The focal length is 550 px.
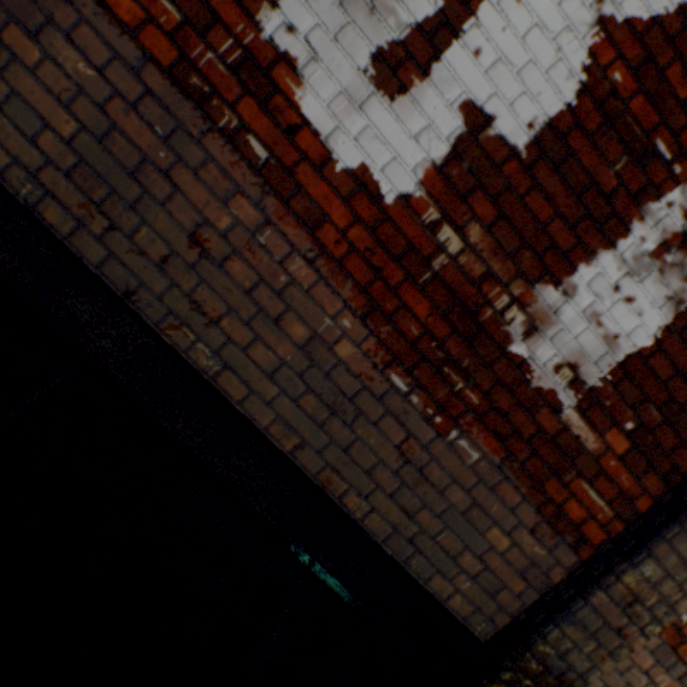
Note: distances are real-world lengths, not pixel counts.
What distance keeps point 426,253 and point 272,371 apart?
0.82 meters

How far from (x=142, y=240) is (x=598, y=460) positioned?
2.25m

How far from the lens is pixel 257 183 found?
223cm

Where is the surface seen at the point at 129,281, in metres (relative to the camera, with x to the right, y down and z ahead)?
(-0.86, -0.25, 2.29)

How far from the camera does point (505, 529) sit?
2595 mm

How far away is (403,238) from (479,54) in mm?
753

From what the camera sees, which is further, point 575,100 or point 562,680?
point 562,680

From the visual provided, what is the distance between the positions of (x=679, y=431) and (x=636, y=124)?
55.2 inches

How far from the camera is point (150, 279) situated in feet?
7.52

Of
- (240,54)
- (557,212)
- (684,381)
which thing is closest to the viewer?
(240,54)

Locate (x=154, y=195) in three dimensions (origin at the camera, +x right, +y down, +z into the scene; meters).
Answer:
(-0.74, -0.58, 2.23)

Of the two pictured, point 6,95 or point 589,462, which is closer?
point 6,95

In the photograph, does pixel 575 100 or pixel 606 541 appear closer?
pixel 575 100

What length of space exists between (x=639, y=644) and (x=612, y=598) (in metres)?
0.32

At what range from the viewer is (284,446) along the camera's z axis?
2463 millimetres

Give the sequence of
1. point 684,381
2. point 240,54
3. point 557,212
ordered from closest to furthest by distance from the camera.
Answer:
point 240,54 → point 557,212 → point 684,381

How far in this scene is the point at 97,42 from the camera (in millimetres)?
2110

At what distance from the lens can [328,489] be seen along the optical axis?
2.52 m

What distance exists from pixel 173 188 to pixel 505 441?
179 centimetres

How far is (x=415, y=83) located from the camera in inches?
85.6

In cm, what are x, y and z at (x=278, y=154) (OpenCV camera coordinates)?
(-25, -74, 221)

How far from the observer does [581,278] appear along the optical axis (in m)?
2.36

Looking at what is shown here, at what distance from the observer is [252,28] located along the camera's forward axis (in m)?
2.12
